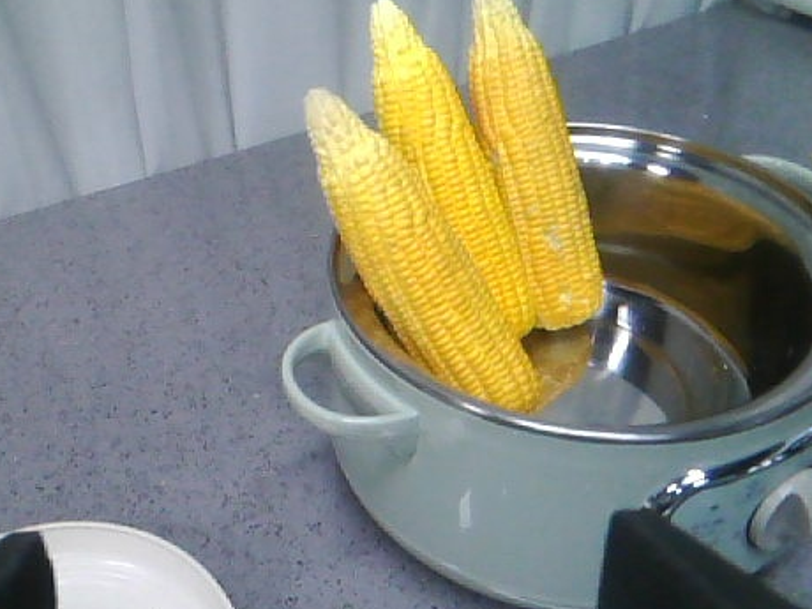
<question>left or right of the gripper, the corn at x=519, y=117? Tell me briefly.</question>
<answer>The corn at x=519, y=117? right.</answer>
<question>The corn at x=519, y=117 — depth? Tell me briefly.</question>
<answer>Roughly 17.3 inches.</answer>
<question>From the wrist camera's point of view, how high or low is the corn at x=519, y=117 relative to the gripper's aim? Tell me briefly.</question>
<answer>About 0.8 inches up.</answer>
